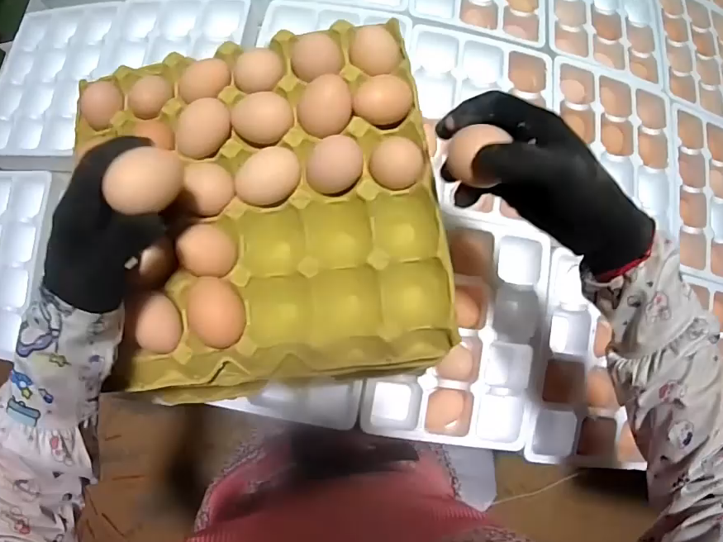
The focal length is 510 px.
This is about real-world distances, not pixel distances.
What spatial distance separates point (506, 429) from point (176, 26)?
2.092ft

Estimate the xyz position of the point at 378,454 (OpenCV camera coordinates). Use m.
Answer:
(0.018, 0.178, 0.474)

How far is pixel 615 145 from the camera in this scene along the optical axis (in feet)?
1.957

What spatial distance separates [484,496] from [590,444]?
158 millimetres

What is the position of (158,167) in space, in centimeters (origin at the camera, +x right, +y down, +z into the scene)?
(-11.6, -6.1, 27.3)

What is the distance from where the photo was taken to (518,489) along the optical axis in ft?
4.376

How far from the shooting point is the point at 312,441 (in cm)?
52.1

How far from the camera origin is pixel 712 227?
1.846 feet

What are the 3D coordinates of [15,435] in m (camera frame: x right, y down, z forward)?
(-0.210, 0.098, 0.246)

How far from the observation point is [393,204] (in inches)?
15.28

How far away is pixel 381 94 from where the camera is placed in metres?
0.376

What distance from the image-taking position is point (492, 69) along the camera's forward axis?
0.586m

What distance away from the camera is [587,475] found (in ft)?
4.524

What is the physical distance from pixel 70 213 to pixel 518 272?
0.450m

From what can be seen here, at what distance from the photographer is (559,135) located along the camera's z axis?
0.281 metres
